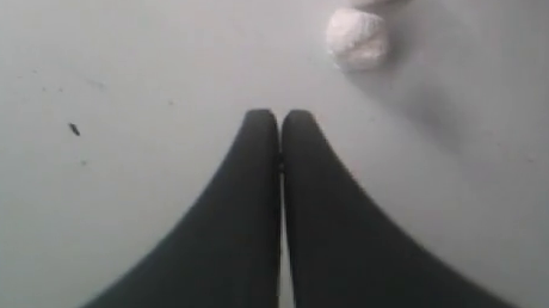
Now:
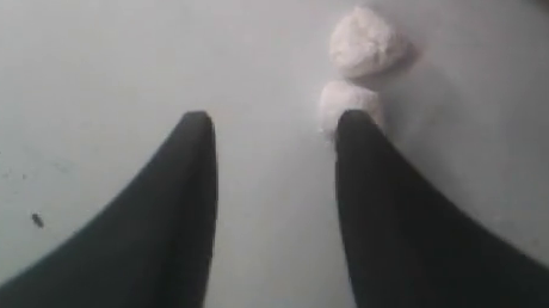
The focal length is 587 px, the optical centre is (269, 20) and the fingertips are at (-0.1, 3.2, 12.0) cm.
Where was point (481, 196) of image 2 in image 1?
[477, 117]
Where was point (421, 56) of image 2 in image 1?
out of view
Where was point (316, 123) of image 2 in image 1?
[325, 46]
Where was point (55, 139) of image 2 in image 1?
[90, 58]
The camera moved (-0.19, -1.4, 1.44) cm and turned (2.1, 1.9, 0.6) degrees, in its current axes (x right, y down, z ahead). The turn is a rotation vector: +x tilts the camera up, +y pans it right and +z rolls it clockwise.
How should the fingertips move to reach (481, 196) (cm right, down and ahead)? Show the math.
Match in image 1: (477, 117)
Lens distortion: small
With the camera's turn undone = (477, 117) rotated by (-2.1, -1.9, -0.6) degrees = (458, 136)
Disparity in y = 136 - 196 = -60 px
Pixels from centre = 136 - 20 = 116 px
Depth = (focal length * move down - pixels from centre * move ahead) / disparity = (587 * (-1.4) - 116 * 1.44) / (-60) = (-821.8 - 167.04) / (-60) = -988.84 / (-60) = 16.5 cm
Right of the camera = (x - centre x) * depth / focal length = (481 - 269) * 16.5 / 587 = 6.0 cm
Down from the camera = (y - centre y) * depth / focal length = (196 - 20) * 16.5 / 587 = 4.9 cm
From the fingertips = (right, down, depth) - fingertips = (6.0, 4.9, 16.5) - (-0.1, 3.2, 12.0) = (6.1, 1.7, 4.5) cm
If I closed now, would that point be between the fingertips? no
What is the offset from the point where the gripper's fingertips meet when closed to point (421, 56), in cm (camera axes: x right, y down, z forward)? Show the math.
Match in image 1: out of view, so can't triangulate
Estimated depth: about 16.1 cm
Right of the camera = (x - centre x) * depth / focal length = (421 - 269) * 16.1 / 587 = 4.2 cm
Down from the camera = (y - centre y) * depth / focal length = (56 - 20) * 16.1 / 587 = 1.0 cm
From the fingertips = (right, down, depth) - fingertips = (4.2, 1.0, 16.1) - (-0.1, 3.2, 12.0) = (4.3, -2.2, 4.1) cm
If I closed now, would that point be between the fingertips? no
